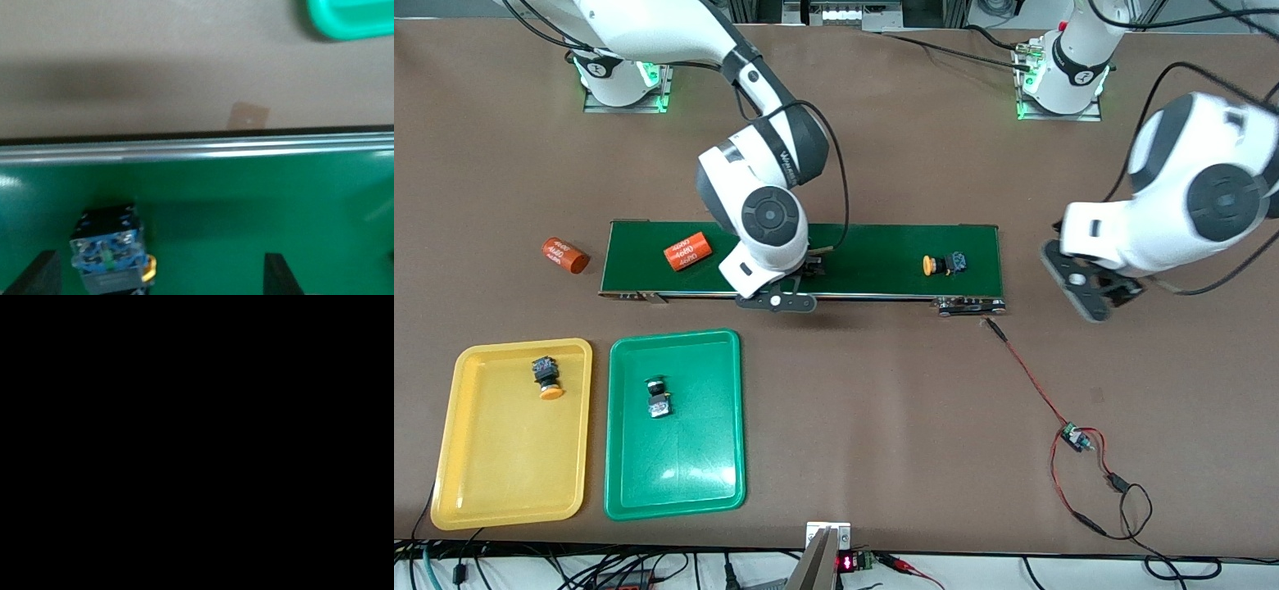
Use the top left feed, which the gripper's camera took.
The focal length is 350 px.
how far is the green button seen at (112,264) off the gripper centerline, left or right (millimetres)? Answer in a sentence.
The sideways correction needed to align the end effector with the green button seen at (112,264) is 31mm left.
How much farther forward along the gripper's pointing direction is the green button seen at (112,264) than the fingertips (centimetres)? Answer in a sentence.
Along the gripper's pointing direction, the green button seen at (112,264) lies ahead of the fingertips by 3.0cm.
